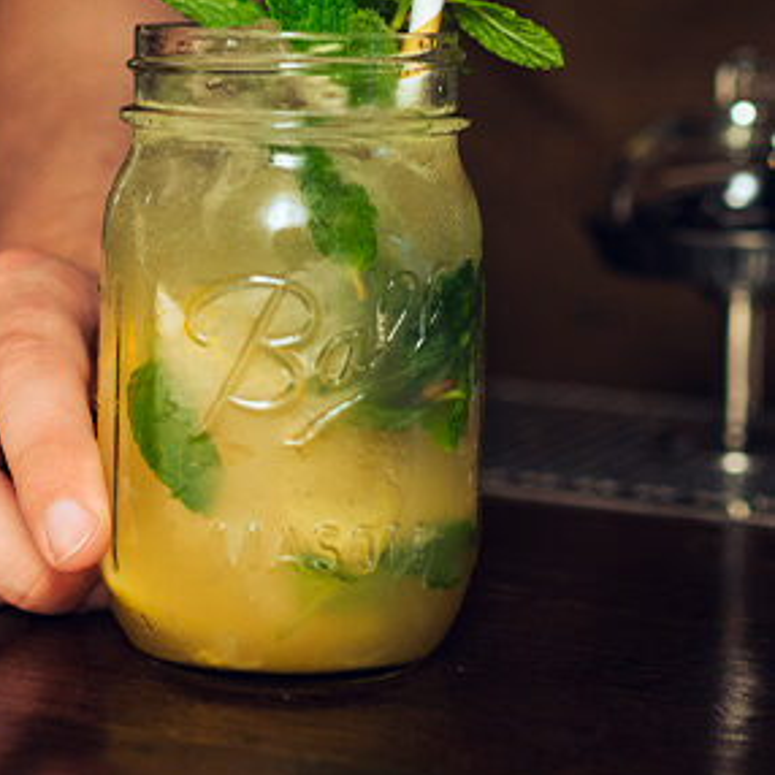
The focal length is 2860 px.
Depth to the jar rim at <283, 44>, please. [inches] roughly 22.8 in
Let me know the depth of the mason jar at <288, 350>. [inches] roughly 22.7 in
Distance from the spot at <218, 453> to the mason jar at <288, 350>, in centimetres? roughly 2.6 cm
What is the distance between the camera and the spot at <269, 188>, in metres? roughly 0.581 m
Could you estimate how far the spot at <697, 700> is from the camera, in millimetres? roughly 594 mm
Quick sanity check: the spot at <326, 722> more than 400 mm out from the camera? yes
